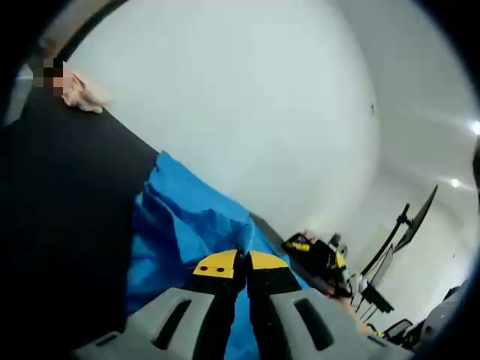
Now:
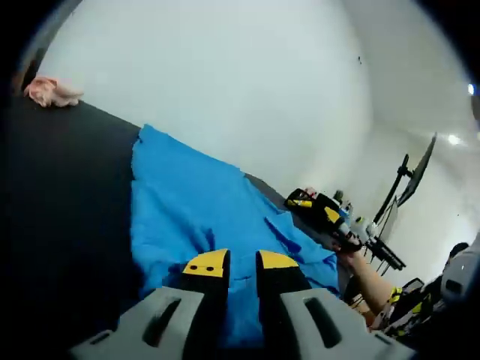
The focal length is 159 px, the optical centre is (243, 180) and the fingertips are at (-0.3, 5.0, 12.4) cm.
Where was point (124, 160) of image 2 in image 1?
[139, 181]
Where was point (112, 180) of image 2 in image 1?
[124, 197]
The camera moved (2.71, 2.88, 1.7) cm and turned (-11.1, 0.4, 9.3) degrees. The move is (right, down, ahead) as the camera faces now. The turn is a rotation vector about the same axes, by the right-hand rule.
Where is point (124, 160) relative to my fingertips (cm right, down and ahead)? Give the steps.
In image 1: (139, 181)
Lens distortion: too large to triangulate
Estimated depth ≈ 23.0 cm
Right of the camera ≈ -21.7 cm
Down from the camera ≈ -3.6 cm
Offset = (right, down, depth) − fingertips = (-21.7, -3.6, 23.0) − (-0.3, 5.0, 12.4) = (-21.4, -8.6, 10.6) cm
Is that point where the fingertips would close? no
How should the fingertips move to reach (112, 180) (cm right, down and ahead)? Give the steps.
In image 1: (124, 197)
Lens distortion: too large to triangulate
Estimated depth ≈ 16.6 cm
Right of the camera ≈ -18.4 cm
Down from the camera ≈ 0.0 cm
Offset = (right, down, depth) − fingertips = (-18.4, 0.0, 16.6) − (-0.3, 5.0, 12.4) = (-18.1, -5.0, 4.2) cm
Is that point where the fingertips would close? no
